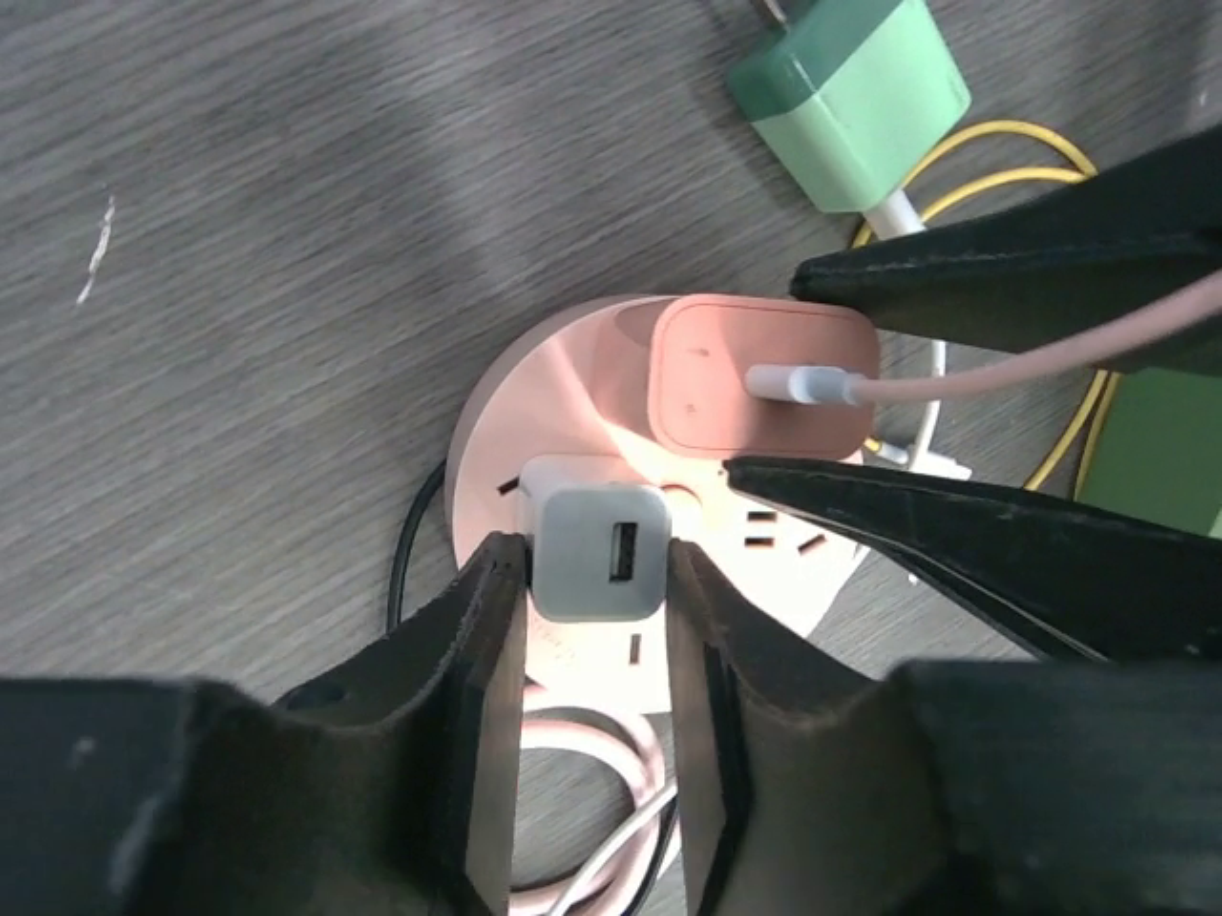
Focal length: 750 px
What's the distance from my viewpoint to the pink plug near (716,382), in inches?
4.9 inches
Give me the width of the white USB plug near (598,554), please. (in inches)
1.0 inches
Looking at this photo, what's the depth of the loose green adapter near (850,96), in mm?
168 millimetres
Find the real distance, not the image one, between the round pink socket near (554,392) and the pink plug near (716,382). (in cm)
4.8 centimetres
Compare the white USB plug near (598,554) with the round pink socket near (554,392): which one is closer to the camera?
the white USB plug
